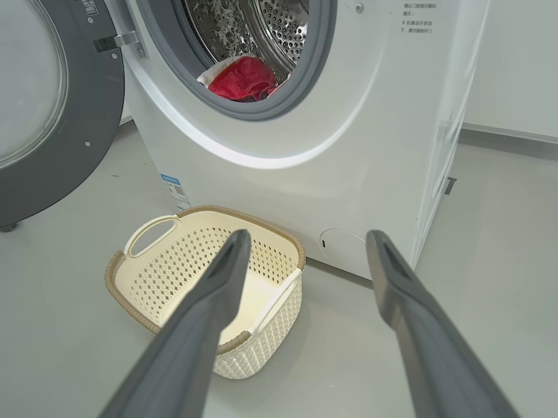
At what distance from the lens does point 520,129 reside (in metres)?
0.790

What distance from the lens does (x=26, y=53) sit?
16.53 inches

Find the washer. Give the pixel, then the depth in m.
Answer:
[333, 163], 0.438 m

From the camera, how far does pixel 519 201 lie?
70.3 cm

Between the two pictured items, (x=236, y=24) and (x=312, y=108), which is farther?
(x=236, y=24)

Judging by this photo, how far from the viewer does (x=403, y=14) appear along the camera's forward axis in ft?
0.980

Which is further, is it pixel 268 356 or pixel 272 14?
pixel 272 14

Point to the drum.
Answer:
(272, 25)

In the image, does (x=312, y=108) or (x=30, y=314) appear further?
(x=30, y=314)

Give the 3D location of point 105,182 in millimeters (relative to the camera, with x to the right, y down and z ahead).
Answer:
(-599, -89, 1081)

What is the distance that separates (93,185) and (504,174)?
4.265 ft

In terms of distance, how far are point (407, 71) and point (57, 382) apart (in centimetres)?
69.5

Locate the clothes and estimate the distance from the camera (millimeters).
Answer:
[240,80], 552 millimeters

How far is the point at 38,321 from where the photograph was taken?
61.1 cm

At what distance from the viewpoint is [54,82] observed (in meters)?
0.450

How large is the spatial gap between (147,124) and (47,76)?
0.199m

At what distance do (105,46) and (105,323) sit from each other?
48.9 centimetres

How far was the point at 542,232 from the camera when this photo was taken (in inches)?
24.26

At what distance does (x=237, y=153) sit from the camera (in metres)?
0.552

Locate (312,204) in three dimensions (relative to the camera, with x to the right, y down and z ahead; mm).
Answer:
(57, -7, 508)
